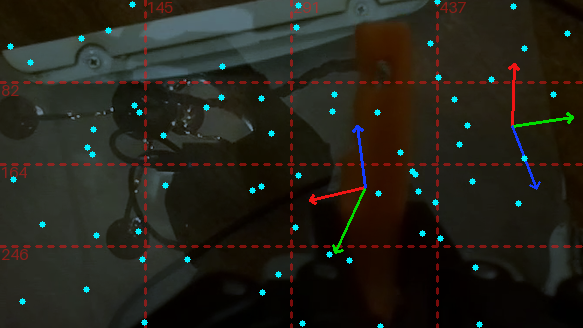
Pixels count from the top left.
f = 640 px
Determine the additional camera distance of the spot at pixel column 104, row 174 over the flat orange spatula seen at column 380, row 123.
The spot at pixel column 104, row 174 sits 155 mm further back.

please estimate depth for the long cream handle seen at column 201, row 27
Around 278 mm.

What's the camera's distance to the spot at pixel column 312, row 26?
287 mm, roughly.

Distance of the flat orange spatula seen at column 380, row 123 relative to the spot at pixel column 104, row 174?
My estimate is 191 mm.

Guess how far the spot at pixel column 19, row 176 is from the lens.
That's 295 mm.

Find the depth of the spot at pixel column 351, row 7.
Close to 288 mm.

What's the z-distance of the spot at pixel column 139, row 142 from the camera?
The depth is 307 mm.

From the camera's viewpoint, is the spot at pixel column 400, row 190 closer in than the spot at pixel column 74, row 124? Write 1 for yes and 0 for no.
1

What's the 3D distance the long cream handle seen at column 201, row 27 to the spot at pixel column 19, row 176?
Around 112 mm.

